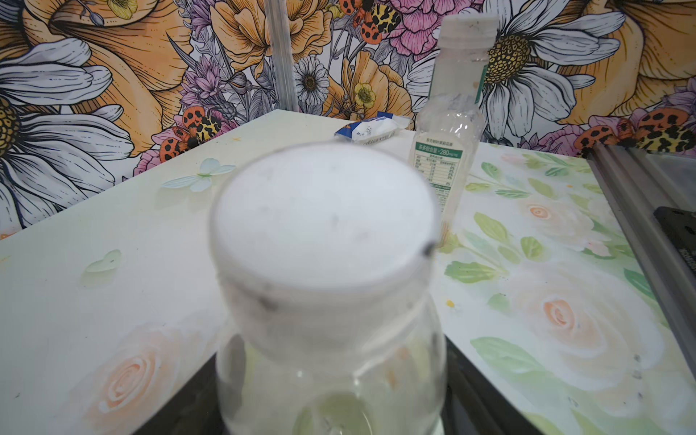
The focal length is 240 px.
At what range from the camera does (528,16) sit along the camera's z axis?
0.428 m

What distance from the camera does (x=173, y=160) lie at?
18.82 inches

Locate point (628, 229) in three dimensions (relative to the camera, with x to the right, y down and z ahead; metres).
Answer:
(0.351, 0.022, 0.298)

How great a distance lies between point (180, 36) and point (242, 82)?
15.9cm

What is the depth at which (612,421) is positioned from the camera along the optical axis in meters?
0.165

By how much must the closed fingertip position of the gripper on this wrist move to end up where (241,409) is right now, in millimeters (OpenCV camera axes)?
(-33, 11, -15)

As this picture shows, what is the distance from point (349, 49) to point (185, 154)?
1.444 feet

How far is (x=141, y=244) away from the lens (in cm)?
30.9

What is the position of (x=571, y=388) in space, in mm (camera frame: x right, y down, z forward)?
(170, 122, 179)

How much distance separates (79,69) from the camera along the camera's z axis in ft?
1.147

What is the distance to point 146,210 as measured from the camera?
1.195ft

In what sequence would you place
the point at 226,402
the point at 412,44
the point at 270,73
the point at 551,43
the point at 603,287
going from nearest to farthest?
the point at 226,402 < the point at 603,287 < the point at 551,43 < the point at 412,44 < the point at 270,73

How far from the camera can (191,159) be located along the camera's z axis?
48.1 centimetres

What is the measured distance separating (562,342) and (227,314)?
0.965 ft

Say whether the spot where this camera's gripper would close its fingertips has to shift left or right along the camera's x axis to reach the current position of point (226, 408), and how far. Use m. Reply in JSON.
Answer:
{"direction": "left", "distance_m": 0.038}

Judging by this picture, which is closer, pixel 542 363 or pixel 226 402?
pixel 226 402

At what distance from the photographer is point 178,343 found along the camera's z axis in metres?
0.214

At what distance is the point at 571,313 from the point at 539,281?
0.033 meters

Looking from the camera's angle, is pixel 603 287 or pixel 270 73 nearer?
pixel 603 287

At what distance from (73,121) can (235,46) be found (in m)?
0.342

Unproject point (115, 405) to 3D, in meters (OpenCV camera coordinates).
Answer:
(-0.168, 0.136, 0.181)

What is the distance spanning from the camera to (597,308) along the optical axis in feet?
0.738

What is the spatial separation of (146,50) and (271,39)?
323 mm

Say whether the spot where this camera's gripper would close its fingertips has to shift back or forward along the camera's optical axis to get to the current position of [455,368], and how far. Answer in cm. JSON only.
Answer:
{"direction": "back", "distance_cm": 1.8}

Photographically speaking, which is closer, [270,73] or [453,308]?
[453,308]

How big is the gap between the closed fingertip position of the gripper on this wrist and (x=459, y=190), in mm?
193

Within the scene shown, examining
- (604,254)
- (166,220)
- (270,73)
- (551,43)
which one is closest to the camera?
(604,254)
